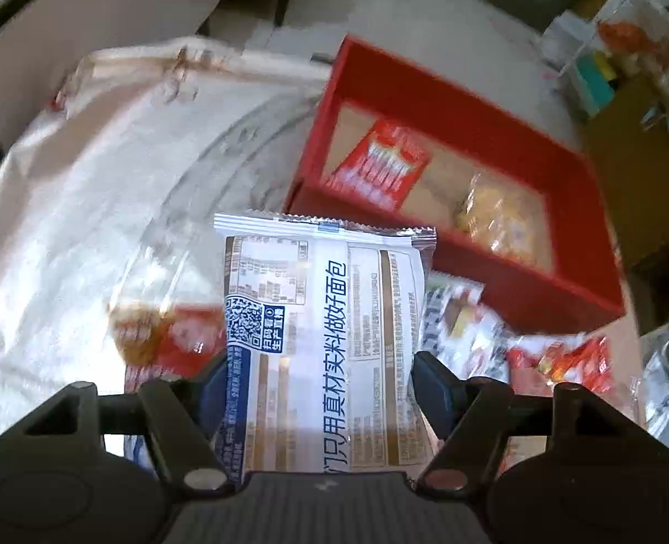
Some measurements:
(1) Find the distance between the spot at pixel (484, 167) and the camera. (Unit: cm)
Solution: The spot at pixel (484, 167) sits about 39.5 cm away.
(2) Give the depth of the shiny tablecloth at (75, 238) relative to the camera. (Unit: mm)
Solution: About 225 mm from the camera.
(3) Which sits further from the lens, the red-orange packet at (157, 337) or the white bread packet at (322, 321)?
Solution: The red-orange packet is the farther one.
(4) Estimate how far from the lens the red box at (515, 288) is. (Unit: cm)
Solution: Somewhere near 26.7 cm.
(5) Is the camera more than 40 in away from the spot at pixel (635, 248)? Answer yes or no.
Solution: No.
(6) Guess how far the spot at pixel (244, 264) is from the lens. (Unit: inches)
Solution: 6.0 in.
